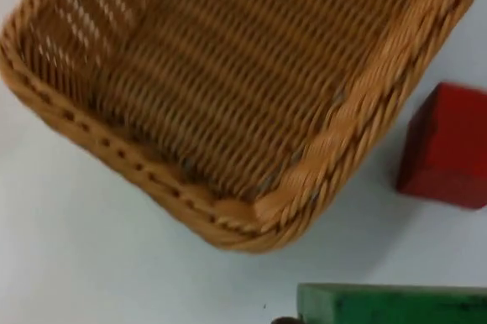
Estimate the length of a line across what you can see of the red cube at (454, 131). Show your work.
Real size: about 6.7 cm
Endpoints: (439, 200), (465, 85)
Apparent size = sqrt((465 - 439)^2 + (200 - 85)^2) = 118 px
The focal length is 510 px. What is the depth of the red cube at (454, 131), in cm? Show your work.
Distance = focal length * real size / apparent size = 510 * 6.7 / 118 = 29.0 cm
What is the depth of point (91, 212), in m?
0.317
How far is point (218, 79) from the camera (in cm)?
32.1
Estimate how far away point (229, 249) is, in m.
0.243
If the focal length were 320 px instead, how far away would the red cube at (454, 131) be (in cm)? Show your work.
Distance = focal length * real size / apparent size = 320 * 6.7 / 118 = 18.2 cm
